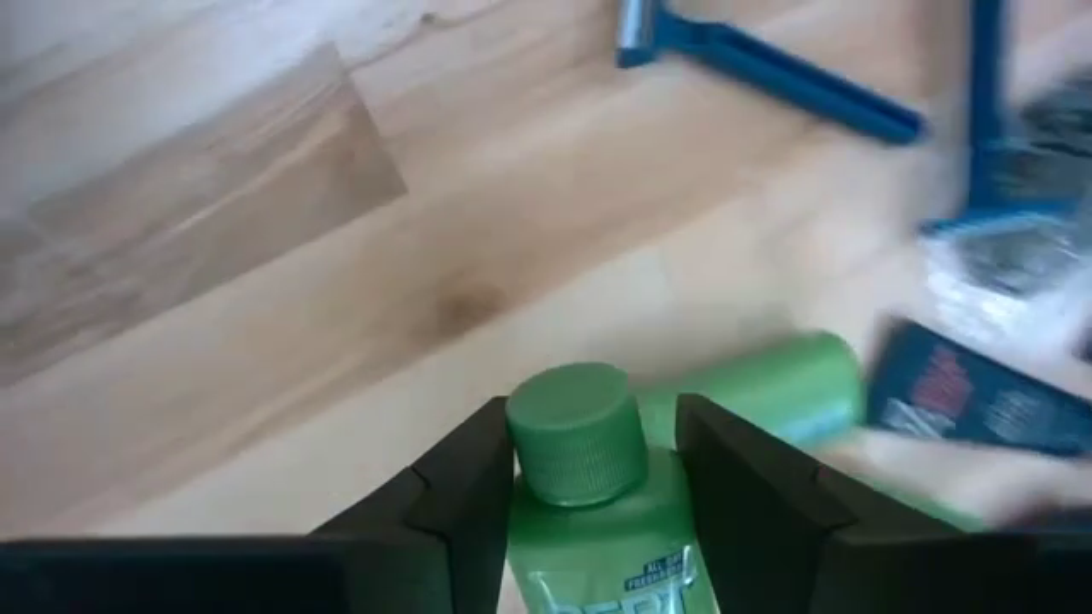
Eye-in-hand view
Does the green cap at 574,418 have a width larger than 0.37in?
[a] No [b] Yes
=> [b]
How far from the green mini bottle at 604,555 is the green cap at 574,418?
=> 0.9in.
